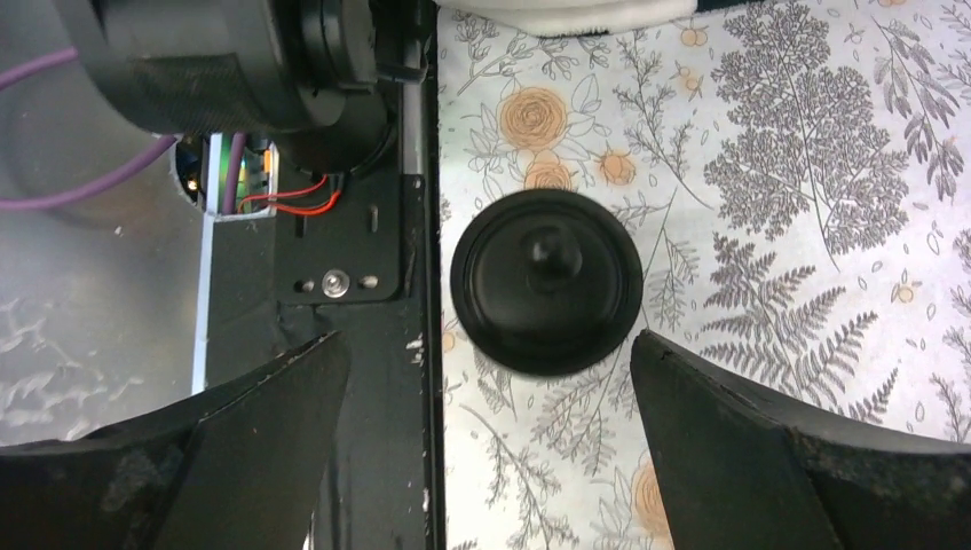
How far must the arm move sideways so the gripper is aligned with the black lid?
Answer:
Right by 1.8 cm.
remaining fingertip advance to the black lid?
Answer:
1.1 cm.
